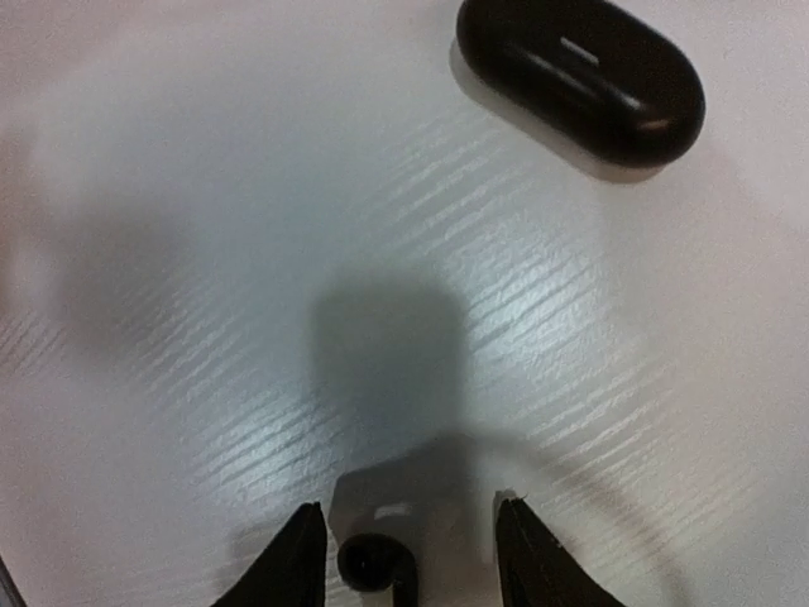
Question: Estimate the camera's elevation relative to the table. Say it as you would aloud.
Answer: Ten centimetres.

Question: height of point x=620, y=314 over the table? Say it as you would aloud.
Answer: Zero centimetres.

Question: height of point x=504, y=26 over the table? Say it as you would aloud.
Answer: Two centimetres.

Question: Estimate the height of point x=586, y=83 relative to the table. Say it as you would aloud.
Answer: Two centimetres.

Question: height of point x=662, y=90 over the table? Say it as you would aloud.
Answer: Two centimetres.

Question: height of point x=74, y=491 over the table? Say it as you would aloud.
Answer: Zero centimetres.

